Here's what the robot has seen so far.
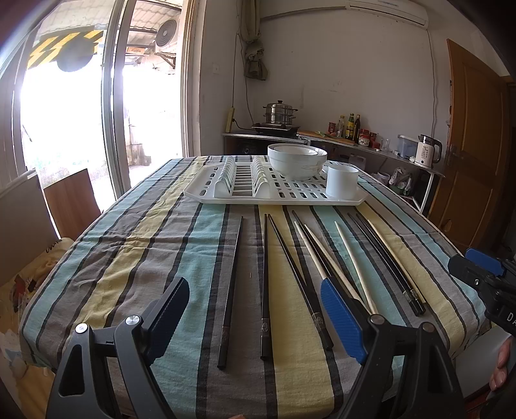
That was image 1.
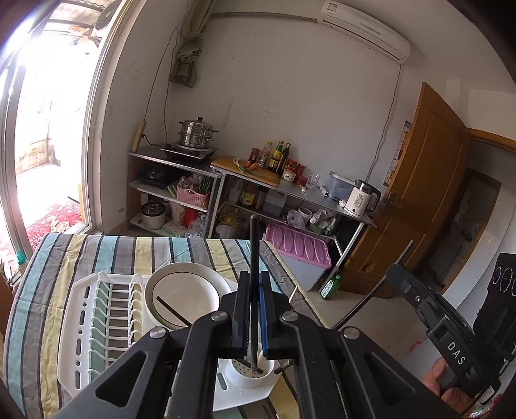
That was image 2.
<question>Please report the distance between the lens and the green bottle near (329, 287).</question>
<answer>about 1468 mm</answer>
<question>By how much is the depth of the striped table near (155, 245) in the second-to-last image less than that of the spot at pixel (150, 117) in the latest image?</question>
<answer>929 mm</answer>
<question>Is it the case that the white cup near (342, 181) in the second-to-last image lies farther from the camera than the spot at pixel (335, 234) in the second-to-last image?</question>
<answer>yes</answer>
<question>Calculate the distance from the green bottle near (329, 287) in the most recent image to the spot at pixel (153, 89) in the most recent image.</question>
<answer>about 2043 mm</answer>
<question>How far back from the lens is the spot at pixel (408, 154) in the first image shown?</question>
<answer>about 1173 mm</answer>
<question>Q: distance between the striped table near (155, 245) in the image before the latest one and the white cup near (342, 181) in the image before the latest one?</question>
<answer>about 354 mm</answer>
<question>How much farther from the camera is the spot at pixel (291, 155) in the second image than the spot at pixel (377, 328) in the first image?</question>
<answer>1463 mm</answer>
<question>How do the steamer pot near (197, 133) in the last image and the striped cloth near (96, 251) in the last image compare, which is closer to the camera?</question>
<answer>the striped cloth</answer>
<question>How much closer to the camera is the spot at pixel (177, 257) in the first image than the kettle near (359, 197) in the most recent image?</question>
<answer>945 mm</answer>
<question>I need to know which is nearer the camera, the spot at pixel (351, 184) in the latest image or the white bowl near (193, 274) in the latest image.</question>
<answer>the white bowl near (193, 274) in the latest image</answer>
